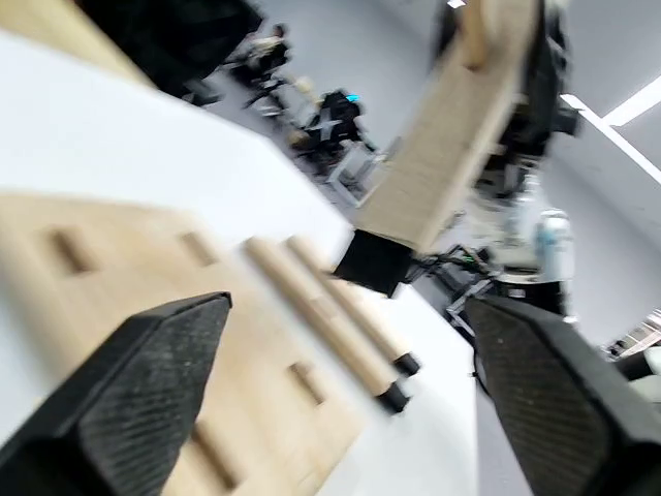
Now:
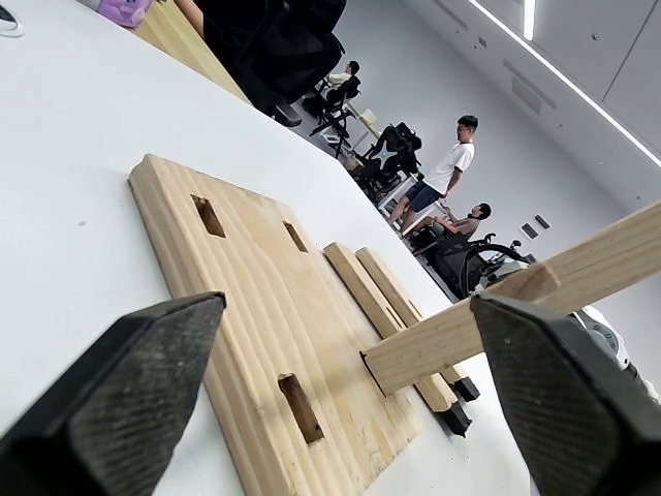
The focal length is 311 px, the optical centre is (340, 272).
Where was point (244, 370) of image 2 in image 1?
hidden
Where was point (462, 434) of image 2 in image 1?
[402, 410]
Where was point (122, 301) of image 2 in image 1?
out of view
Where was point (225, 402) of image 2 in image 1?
hidden
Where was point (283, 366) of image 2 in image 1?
hidden
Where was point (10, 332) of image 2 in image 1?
out of view
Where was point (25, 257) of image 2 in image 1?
out of view
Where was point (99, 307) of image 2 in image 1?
out of view
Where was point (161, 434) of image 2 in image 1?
on the gripper
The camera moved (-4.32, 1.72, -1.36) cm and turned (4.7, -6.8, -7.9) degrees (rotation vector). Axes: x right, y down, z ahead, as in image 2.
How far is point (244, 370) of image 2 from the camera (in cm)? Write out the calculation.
In image 1: hidden, so can't triangulate
Depth by eye ≈ 14.8 cm
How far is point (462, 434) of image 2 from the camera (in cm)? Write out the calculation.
In image 1: (402, 410)
Lens distortion: small
With the camera's turn undone = (402, 410) rotated by (-4.7, 6.8, 7.9) degrees = (422, 457)
Parallax in x = 422 - 462 = -40 px
Pixels from centre = 422 - 340 = 82 px
Depth = (focal length × move right - pixels from centre × move ahead) / parallax = (311 × (-4.32) - 82 × (-1.36)) / (-40) = (-1343.52 - (-111.52)) / (-40) = -1232 / (-40) = 30.8 cm
